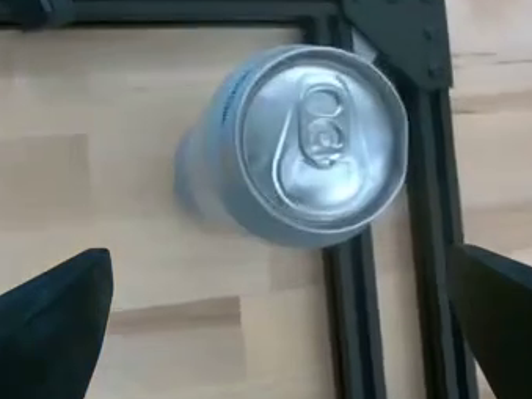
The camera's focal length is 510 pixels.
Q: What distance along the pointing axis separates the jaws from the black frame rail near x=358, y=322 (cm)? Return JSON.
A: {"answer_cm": 13.1}
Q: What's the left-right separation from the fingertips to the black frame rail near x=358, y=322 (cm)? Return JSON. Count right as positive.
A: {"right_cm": 4.8}
